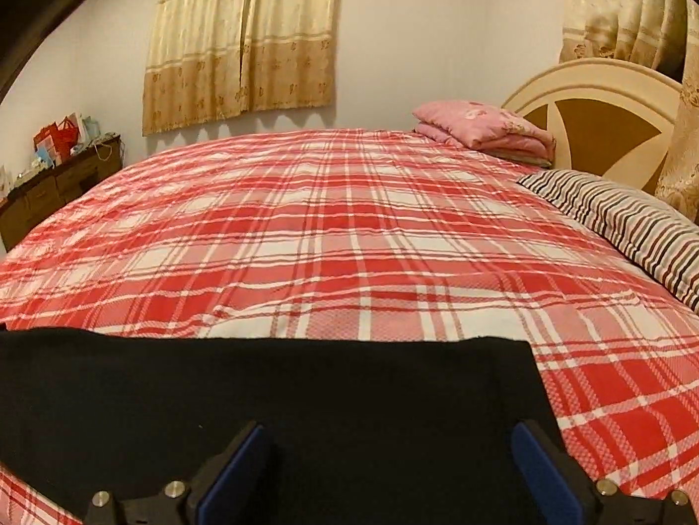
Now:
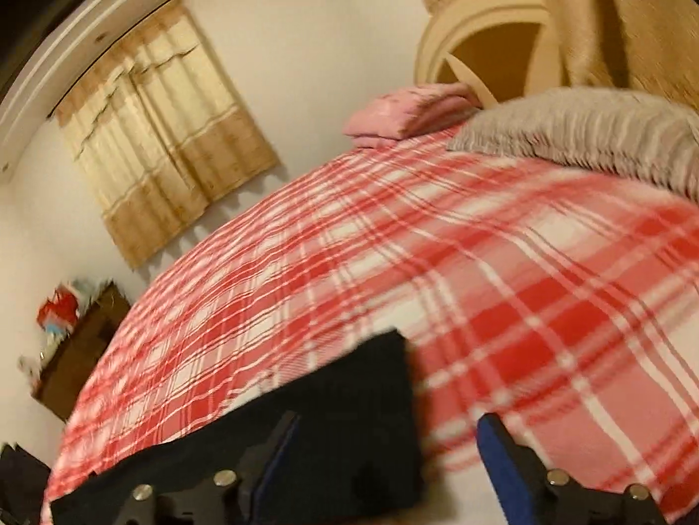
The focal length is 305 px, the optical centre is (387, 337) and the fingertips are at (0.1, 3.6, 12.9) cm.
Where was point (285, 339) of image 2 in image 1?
[316, 277]
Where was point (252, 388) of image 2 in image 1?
[259, 318]
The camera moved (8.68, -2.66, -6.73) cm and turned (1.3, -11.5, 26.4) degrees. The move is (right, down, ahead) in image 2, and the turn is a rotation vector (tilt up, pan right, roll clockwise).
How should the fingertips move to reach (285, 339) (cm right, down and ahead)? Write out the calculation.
Same point in image 1: (316, 277)
Lens distortion: small
With the camera's turn undone = (316, 277) rotated by (-1.3, 11.5, -26.4) degrees = (360, 309)
Parallax in x = 360 - 285 = 75 px
Pixels from centre = 360 - 387 = -27 px
Depth = (focal length * move right - pixels from centre * move ahead) / parallax = (305 * 8.68 - (-27) * (-6.73)) / 75 = (2647.4 - 181.71) / 75 = 2465.69 / 75 = 32.9 cm
Right of the camera ~ -11.5 cm
Down from the camera ~ 0.2 cm
Offset = (right, down, depth) - fingertips = (-11.5, 0.2, 32.9) - (0.1, 3.6, 12.9) = (-11.6, -3.4, 20.0) cm
Would the fingertips close on that exact spot? no
